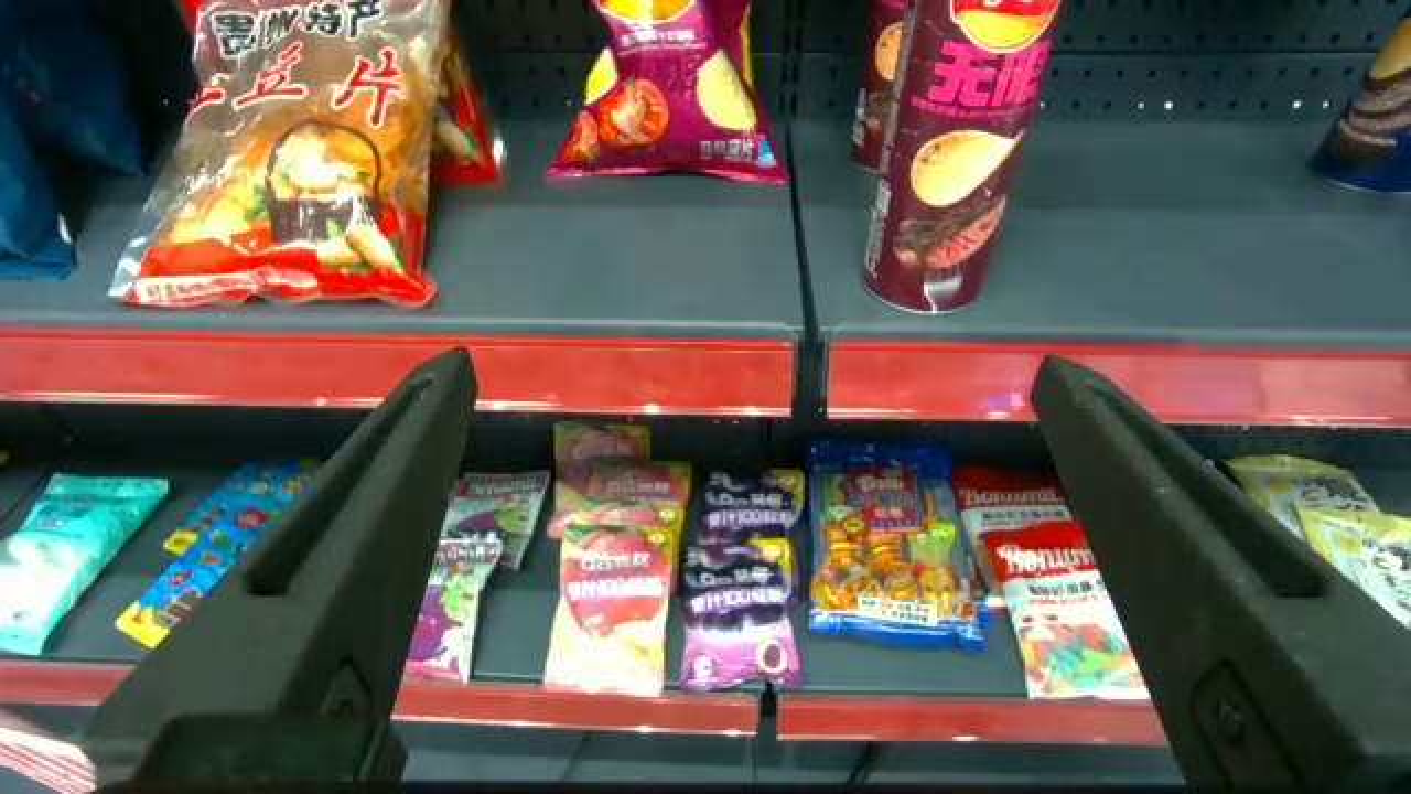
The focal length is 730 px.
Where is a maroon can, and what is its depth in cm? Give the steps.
Position in the image: (960, 144)
Endpoints: (887, 139), (1015, 161)
Size in pixels = √((1015 - 887)² + (161 - 139)²) = 130 px
Physical size ≈ 6.0 cm
Depth = focal length · physical size / size in pixels = 730 · 6.0 / 130 = 33.7 cm
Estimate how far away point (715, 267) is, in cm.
42.7
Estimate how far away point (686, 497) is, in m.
0.784
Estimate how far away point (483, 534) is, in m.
0.741
